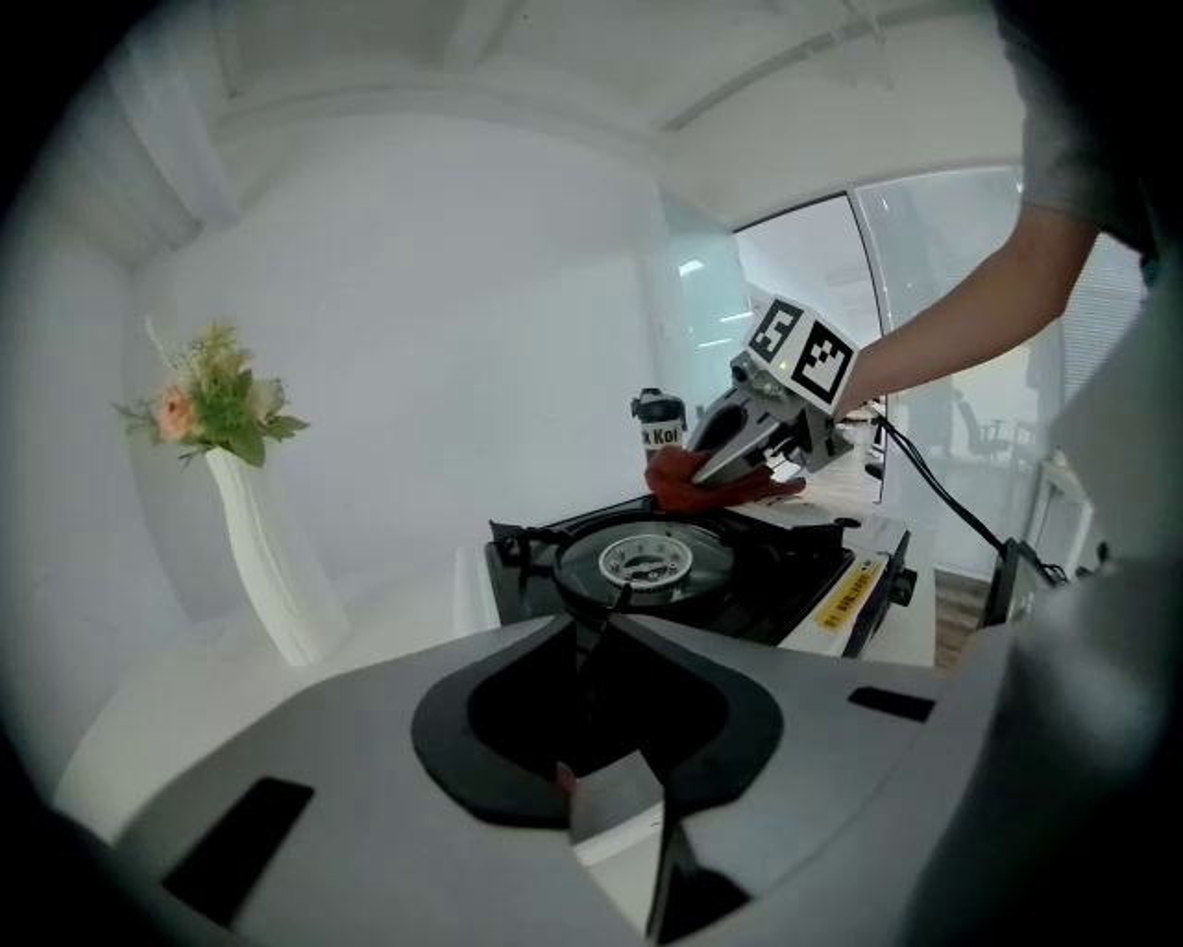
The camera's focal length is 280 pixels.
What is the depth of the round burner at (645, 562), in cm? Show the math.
Real size ≈ 6.8 cm
Edges: (597, 562), (692, 562)
Apparent size = 692 - 597 = 95 px
Distance = focal length * real size / apparent size = 280 * 6.8 / 95 = 20.0 cm
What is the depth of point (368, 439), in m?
0.73
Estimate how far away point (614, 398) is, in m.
1.21
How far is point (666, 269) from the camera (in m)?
1.28
